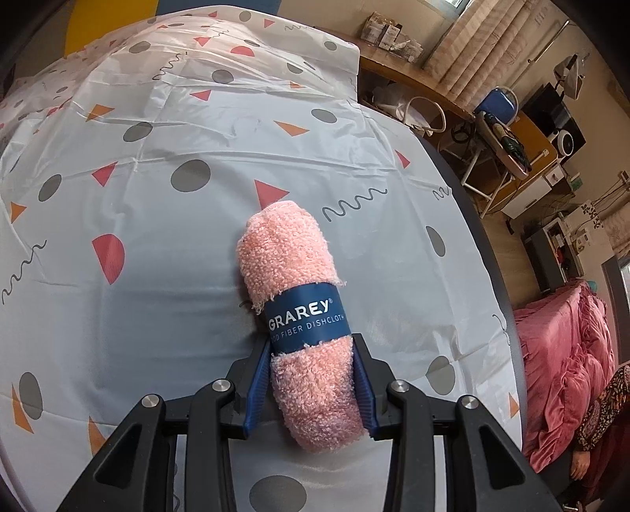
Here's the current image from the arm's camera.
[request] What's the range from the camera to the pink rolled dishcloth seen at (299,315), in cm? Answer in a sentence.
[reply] From the viewpoint of this photo, the pink rolled dishcloth seen at (299,315) is 10.5 cm away.
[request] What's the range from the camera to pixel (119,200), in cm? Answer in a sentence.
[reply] From the viewpoint of this photo, pixel (119,200) is 12.9 cm away.
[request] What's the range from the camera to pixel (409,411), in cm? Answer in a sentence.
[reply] From the viewpoint of this photo, pixel (409,411) is 6.3 cm away.
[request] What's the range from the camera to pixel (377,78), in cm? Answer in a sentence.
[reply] From the viewpoint of this photo, pixel (377,78) is 58.5 cm away.
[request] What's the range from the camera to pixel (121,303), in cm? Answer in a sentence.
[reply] From the viewpoint of this photo, pixel (121,303) is 10.7 cm away.
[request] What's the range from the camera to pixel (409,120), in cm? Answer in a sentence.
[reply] From the viewpoint of this photo, pixel (409,120) is 61.2 cm away.
